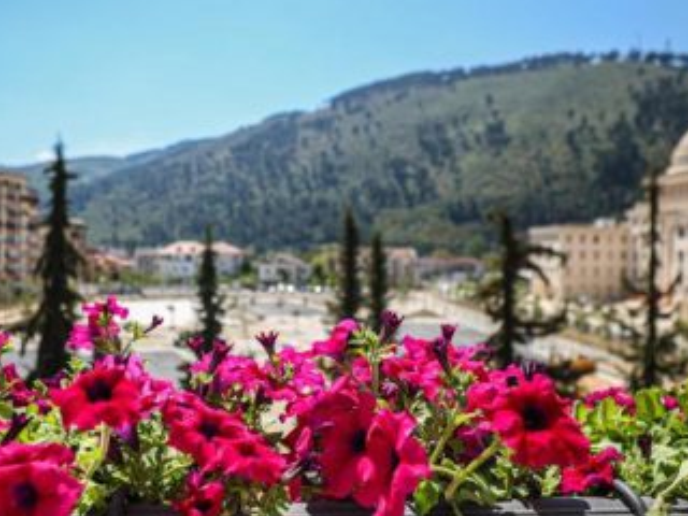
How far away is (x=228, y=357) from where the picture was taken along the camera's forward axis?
1888mm

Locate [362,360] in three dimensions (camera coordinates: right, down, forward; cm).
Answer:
(4, 25, 185)

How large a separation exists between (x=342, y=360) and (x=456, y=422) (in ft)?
1.48

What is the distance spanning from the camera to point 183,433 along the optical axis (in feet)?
4.48

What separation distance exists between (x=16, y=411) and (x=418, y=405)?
36.4 inches

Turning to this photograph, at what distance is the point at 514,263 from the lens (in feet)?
72.9

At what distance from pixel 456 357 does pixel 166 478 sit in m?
0.79

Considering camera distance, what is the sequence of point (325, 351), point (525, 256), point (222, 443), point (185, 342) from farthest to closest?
point (525, 256) > point (185, 342) > point (325, 351) > point (222, 443)

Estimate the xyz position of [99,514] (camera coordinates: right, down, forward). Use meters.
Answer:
(-0.46, 0.49, 1.37)

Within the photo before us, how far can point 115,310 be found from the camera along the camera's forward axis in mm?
2114

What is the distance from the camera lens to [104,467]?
1436 millimetres

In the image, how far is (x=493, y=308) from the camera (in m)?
23.4

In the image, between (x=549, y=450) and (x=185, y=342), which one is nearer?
(x=549, y=450)

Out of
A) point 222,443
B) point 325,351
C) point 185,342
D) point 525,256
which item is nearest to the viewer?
point 222,443

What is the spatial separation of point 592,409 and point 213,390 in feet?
3.77

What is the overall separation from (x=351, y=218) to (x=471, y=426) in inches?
1144

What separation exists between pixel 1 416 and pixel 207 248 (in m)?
29.5

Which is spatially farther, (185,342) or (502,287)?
(502,287)

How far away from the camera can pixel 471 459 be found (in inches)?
61.4

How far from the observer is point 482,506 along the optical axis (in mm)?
1467

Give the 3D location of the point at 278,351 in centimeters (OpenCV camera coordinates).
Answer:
(-18, 25, 201)

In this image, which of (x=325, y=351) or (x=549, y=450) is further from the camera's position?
(x=325, y=351)

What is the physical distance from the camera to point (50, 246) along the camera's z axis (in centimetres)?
2214
